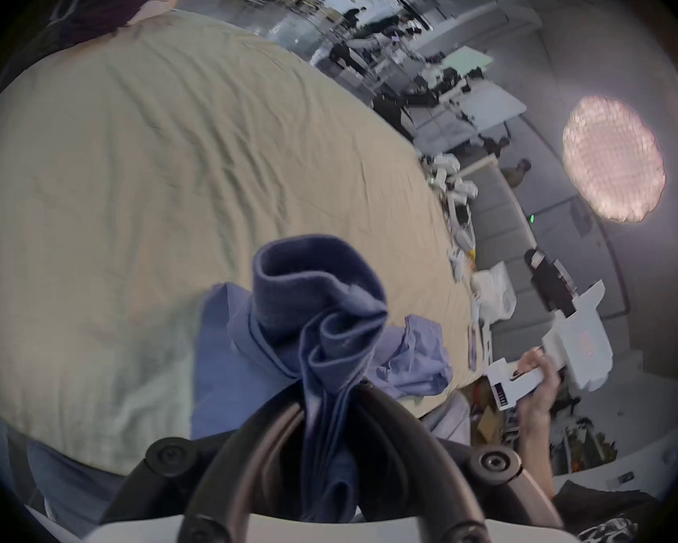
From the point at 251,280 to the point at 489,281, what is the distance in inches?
39.05

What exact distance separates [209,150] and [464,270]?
967 mm

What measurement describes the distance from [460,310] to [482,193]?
795mm

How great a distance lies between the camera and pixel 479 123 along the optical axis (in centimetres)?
201.0

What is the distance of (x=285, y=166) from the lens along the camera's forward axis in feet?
1.103

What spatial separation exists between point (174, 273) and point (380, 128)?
35.96 inches

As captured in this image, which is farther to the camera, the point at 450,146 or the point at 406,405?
the point at 450,146

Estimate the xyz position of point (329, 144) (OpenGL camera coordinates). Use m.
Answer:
(-0.021, 0.294, -0.458)

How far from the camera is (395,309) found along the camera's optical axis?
416mm

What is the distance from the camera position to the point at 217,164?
0.251 meters

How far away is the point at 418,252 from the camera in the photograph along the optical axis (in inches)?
22.50

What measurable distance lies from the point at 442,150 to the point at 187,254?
10.362 feet

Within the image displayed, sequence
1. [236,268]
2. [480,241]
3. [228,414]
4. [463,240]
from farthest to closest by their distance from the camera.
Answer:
1. [480,241]
2. [463,240]
3. [236,268]
4. [228,414]

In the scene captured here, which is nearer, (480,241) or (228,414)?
(228,414)

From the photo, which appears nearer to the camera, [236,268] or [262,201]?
[236,268]

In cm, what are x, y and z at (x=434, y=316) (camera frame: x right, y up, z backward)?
(24.4, -11.5, -52.5)

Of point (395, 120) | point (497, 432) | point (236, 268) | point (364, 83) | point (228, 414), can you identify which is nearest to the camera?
point (228, 414)

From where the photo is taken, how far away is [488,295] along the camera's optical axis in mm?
811

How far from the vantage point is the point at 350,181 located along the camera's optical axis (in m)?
0.457

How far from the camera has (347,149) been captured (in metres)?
0.505

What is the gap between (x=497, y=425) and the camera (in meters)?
1.264

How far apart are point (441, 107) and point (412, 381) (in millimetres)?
3953

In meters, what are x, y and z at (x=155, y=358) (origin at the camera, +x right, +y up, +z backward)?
(-0.169, -0.079, -0.147)
